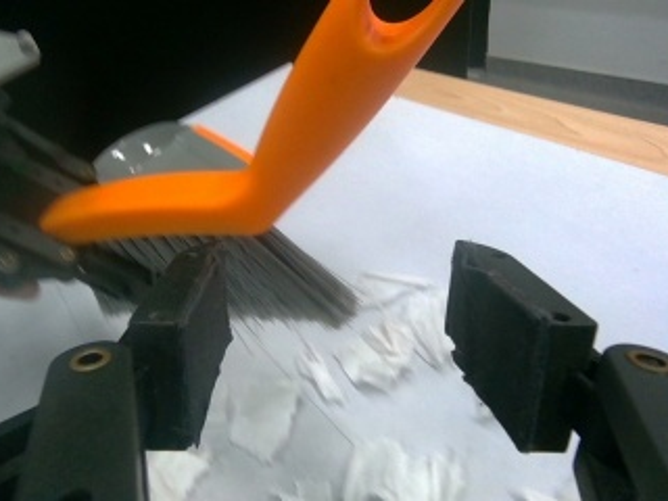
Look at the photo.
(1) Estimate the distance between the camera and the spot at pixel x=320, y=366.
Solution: around 27.3 cm
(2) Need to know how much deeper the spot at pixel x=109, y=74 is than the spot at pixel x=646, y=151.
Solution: around 41.2 cm
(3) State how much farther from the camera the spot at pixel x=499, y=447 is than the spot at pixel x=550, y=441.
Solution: around 15.0 cm
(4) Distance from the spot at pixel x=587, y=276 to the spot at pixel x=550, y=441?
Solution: around 24.8 cm
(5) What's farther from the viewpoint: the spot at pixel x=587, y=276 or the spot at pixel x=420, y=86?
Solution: the spot at pixel x=420, y=86
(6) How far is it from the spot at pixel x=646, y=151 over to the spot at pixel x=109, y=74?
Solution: around 82.6 cm
